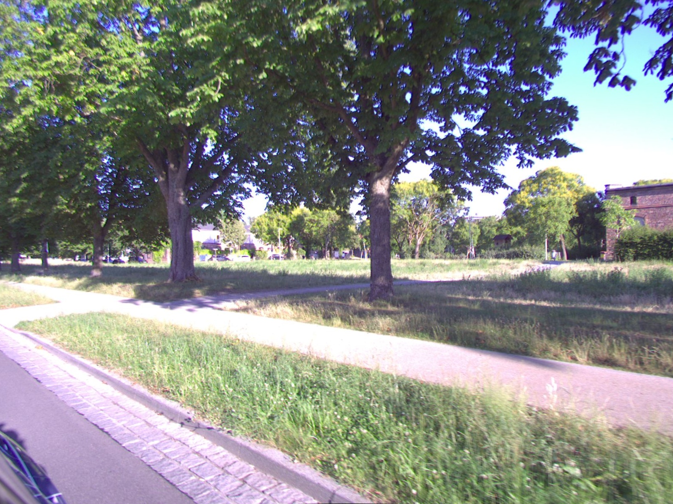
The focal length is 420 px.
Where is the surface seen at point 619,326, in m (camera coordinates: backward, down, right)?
(-6.65, 1.17, 4.61)

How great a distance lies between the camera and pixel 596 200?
148 feet

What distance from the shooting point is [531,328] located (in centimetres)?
681

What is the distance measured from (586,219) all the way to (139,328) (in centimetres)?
4921

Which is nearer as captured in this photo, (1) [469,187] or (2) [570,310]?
(2) [570,310]

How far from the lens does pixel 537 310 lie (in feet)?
29.1

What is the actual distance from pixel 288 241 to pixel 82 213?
137ft

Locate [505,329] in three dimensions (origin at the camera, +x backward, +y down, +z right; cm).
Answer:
(-686, 124, 281)

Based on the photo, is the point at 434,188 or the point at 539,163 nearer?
the point at 539,163

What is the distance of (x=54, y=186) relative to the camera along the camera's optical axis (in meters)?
21.9

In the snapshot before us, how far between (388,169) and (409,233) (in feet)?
136

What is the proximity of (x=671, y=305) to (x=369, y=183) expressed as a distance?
22.4ft

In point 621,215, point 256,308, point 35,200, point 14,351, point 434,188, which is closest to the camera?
point 14,351

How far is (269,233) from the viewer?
5878 cm

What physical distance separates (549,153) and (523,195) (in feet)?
121

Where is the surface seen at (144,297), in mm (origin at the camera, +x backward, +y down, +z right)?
(-15093, 1569, -6743)

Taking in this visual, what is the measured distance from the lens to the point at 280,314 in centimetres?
993

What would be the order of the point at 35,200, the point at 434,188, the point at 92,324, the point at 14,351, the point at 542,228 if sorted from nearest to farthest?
the point at 14,351 < the point at 92,324 < the point at 434,188 < the point at 35,200 < the point at 542,228

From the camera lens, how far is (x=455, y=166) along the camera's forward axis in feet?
35.4

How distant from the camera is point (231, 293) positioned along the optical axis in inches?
598

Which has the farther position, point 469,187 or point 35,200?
point 35,200

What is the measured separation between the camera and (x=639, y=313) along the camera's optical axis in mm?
8112

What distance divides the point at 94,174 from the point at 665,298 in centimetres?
2147
